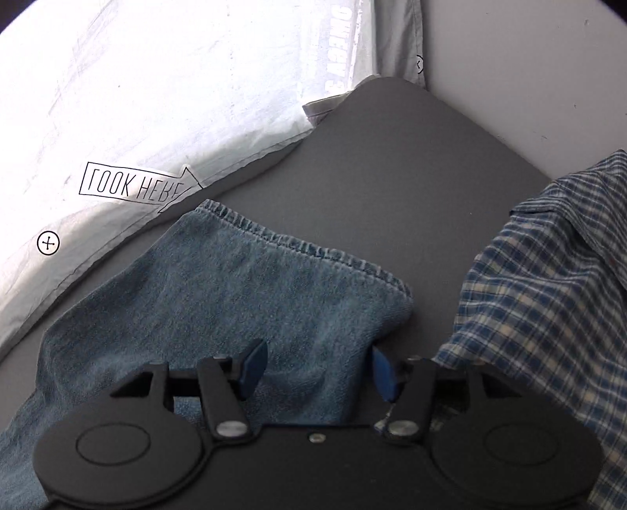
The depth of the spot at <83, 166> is 199mm.
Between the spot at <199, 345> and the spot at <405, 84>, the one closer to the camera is the spot at <199, 345>.
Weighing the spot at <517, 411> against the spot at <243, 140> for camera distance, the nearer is the spot at <517, 411>.
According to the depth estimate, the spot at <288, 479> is 43mm from the camera.
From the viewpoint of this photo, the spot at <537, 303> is 88mm away.
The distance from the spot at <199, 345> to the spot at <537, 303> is 166mm.
